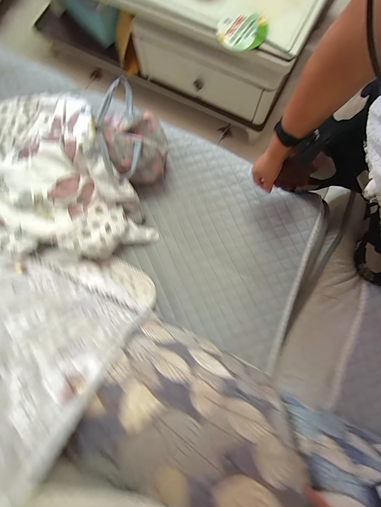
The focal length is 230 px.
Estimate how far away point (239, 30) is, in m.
0.76
